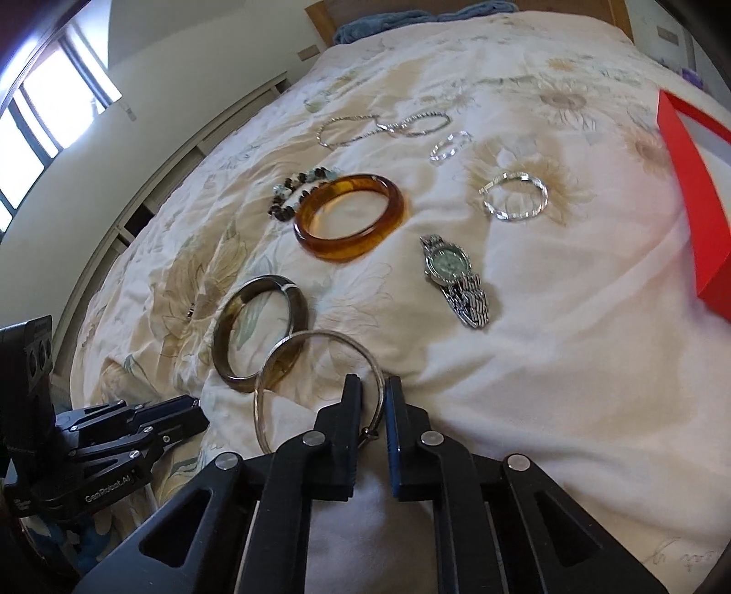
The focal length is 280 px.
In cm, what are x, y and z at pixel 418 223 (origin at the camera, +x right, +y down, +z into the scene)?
(2.7, -5.1, 15.5)

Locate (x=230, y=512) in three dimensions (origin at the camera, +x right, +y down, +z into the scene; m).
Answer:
(-0.035, 0.050, 0.050)

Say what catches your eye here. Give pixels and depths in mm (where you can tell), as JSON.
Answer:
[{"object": "watch", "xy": [450, 270], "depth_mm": 133}, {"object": "thin silver bangle", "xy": [292, 365]}, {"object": "wooden headboard", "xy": [411, 3]}]

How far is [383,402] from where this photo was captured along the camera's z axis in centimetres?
11.0

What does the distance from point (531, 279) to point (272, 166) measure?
0.899 feet

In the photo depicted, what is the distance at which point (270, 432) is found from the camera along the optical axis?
11.6 centimetres

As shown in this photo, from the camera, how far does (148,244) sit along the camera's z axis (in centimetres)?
40.9

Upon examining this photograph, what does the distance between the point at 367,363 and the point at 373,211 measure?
10.6 centimetres

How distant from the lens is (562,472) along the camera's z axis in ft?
0.228

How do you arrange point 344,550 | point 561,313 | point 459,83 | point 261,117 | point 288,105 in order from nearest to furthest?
point 344,550, point 561,313, point 459,83, point 288,105, point 261,117

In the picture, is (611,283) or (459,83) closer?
(611,283)

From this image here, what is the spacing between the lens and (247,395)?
0.138m

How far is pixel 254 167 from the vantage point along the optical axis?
0.882ft

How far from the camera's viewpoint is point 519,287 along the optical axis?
11.4 centimetres

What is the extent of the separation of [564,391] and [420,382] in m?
0.059

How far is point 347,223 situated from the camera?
0.597 ft

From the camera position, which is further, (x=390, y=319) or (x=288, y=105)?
(x=288, y=105)

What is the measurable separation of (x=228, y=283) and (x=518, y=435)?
0.229 m
